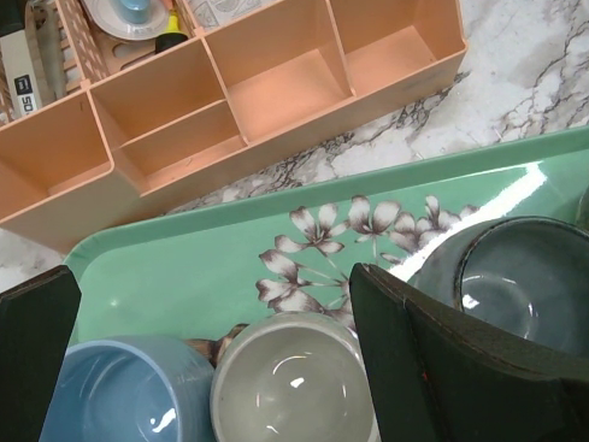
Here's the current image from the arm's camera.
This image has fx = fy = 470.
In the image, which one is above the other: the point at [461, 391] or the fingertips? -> the fingertips
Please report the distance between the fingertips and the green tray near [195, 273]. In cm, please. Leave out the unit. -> 19.0
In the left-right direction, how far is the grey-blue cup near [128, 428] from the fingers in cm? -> left 6.4
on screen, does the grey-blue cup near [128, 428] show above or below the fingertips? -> below
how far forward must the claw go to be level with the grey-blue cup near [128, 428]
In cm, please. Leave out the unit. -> 1.2
